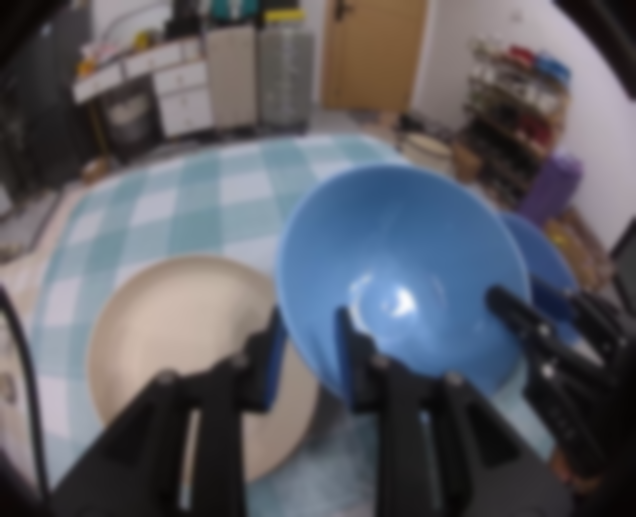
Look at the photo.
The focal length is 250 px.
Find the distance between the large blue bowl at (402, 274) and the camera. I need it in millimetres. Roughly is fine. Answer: Its depth is about 209 millimeters.
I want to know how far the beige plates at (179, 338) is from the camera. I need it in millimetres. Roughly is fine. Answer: Roughly 222 millimeters.
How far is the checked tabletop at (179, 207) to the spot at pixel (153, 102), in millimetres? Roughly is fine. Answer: My estimate is 1963 millimeters.
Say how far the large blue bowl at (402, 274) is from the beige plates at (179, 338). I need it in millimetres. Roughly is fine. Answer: approx 236 millimeters
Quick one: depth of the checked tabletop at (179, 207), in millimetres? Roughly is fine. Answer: 378 millimeters or so.
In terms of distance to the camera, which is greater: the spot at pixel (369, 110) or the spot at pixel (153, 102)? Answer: The spot at pixel (369, 110) is farther.
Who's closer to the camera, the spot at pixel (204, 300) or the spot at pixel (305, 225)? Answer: The spot at pixel (305, 225).
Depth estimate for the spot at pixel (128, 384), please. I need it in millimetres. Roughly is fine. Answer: 174 millimeters or so.
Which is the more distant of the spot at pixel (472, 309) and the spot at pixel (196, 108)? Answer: The spot at pixel (196, 108) sits farther back.
